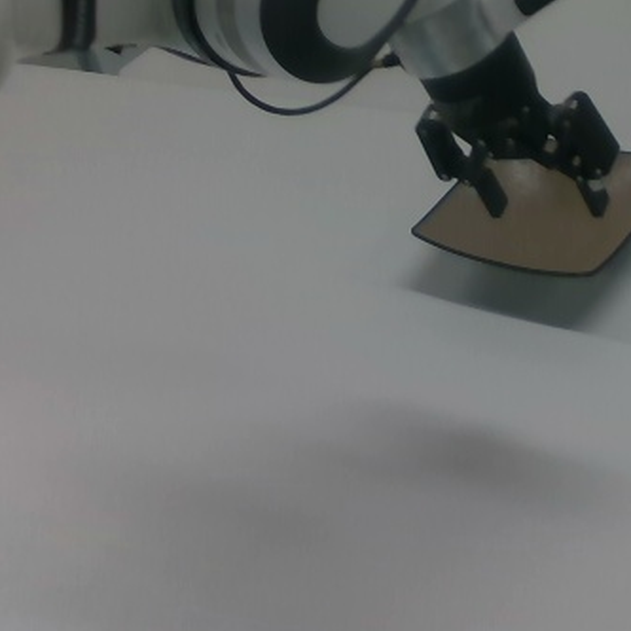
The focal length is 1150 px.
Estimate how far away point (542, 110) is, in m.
0.816
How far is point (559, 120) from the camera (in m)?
0.809
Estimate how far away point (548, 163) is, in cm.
82.8
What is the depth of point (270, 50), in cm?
66.1
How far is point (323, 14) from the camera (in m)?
0.654
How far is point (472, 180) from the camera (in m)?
0.887
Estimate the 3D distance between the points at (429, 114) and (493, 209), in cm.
9.5
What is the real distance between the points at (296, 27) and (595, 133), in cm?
24.9
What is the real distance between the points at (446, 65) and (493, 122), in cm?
6.0
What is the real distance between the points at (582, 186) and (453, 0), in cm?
18.5
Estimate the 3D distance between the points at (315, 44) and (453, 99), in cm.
15.0
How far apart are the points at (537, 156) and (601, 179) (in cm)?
5.5
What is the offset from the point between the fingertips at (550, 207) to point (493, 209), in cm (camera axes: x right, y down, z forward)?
-4.4, 0.2, 1.3
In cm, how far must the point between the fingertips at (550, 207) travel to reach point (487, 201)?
4.9
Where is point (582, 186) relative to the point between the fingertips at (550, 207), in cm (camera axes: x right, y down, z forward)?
2.0, -1.7, -5.2
